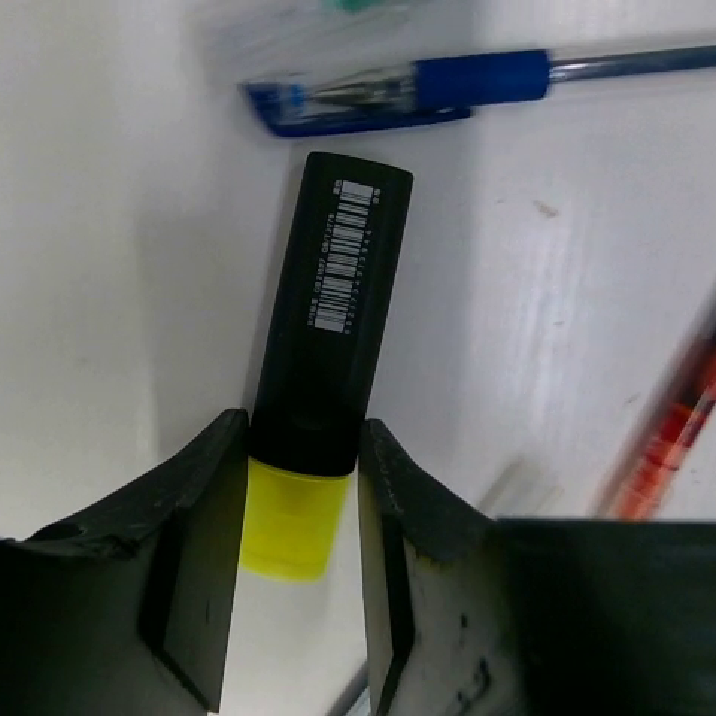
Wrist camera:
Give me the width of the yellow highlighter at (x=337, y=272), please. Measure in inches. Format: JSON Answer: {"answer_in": 1.0}
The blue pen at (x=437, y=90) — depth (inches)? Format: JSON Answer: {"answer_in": 4.9}
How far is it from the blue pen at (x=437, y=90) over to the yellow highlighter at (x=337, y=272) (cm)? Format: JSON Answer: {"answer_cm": 4.4}
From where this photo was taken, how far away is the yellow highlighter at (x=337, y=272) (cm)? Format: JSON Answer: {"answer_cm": 13.0}
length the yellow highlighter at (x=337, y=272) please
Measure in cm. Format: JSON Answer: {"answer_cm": 10.4}
